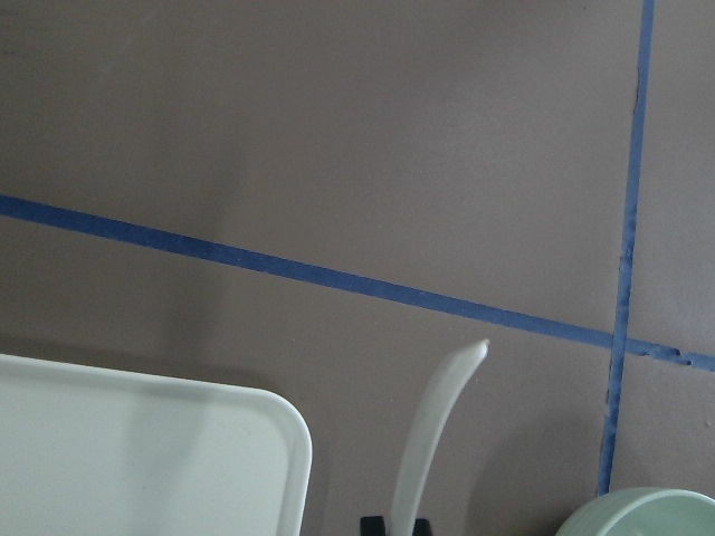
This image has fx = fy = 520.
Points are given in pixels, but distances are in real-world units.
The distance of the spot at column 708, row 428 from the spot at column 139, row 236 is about 15 inches.
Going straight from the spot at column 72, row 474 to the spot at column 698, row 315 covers 16 inches.
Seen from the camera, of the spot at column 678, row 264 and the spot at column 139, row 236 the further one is the spot at column 678, row 264.
